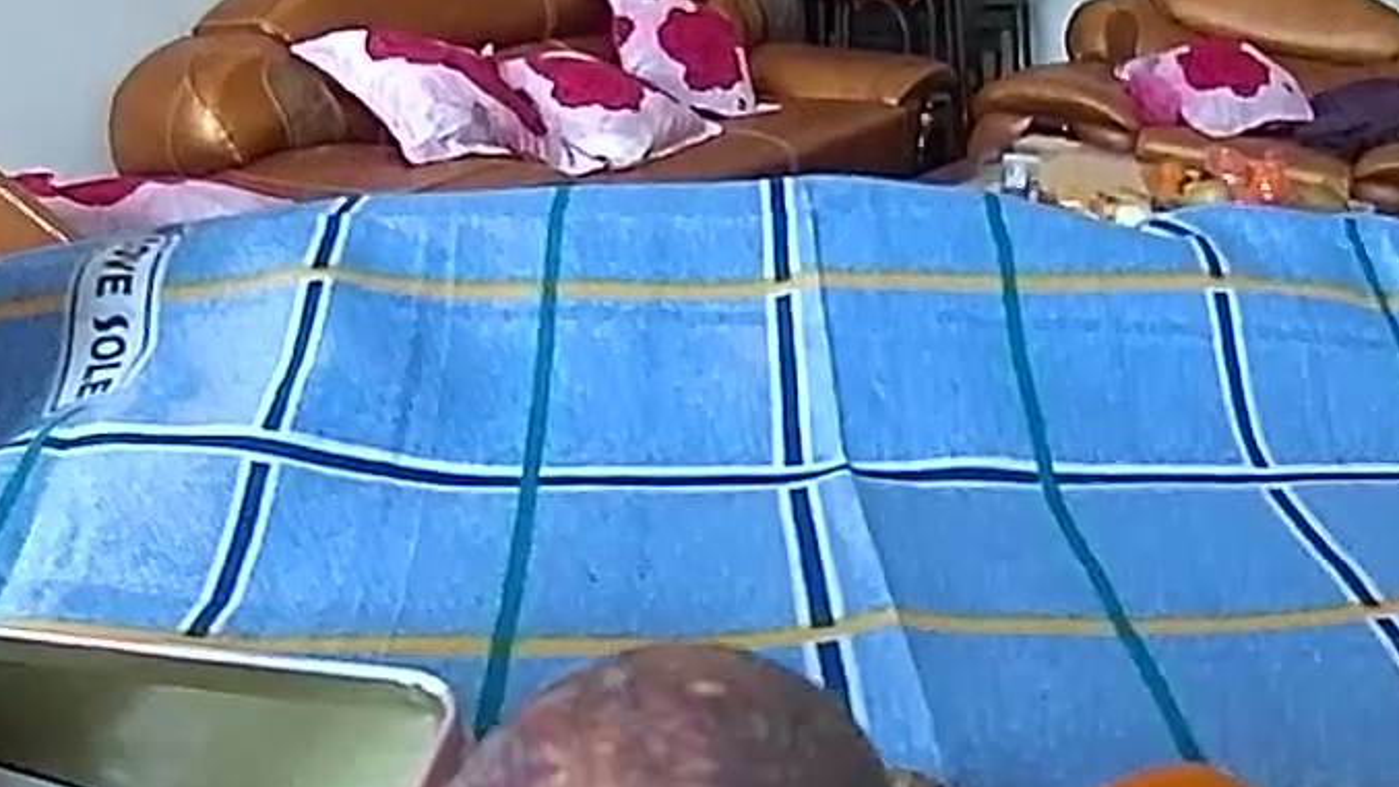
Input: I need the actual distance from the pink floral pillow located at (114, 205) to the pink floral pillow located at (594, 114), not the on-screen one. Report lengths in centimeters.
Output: 130.4 cm or so.
